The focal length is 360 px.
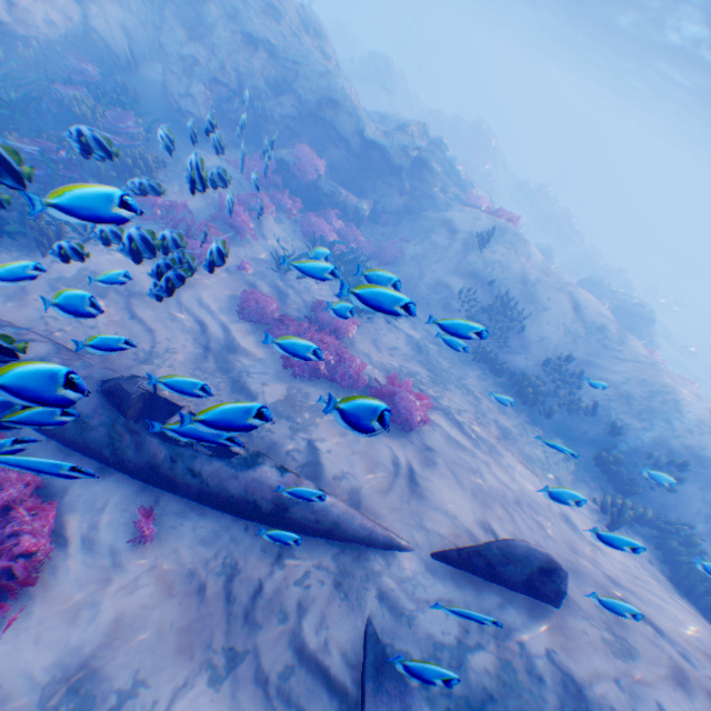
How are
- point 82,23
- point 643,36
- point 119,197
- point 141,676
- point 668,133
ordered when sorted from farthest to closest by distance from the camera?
point 668,133 > point 643,36 > point 82,23 > point 141,676 > point 119,197

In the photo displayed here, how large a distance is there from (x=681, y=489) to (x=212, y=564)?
11.6 meters

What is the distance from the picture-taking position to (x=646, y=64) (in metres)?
25.8

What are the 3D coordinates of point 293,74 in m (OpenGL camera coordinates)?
(-2.42, 11.02, -13.97)

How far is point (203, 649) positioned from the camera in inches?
164

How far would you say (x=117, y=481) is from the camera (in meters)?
5.43

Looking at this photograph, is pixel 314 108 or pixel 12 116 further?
pixel 314 108

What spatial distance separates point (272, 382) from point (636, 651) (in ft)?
23.7

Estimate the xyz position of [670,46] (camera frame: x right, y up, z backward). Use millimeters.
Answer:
(18106, 17787, -20438)

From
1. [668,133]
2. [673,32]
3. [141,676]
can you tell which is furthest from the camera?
[668,133]

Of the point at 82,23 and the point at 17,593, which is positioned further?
the point at 82,23

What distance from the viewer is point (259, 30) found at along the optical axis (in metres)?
13.7

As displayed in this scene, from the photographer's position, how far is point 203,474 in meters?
5.36

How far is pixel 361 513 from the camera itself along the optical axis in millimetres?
5488

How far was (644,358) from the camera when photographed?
11961mm

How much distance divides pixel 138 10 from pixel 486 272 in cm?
1675

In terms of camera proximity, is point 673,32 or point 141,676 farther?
point 673,32

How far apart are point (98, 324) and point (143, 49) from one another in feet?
43.8

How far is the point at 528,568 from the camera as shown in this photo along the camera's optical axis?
488cm

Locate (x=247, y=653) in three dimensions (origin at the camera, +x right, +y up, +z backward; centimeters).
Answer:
(-128, -351, -419)

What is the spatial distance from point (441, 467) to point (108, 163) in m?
12.3

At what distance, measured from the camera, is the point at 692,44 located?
18656 mm

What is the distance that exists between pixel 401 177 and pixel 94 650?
53.6 feet
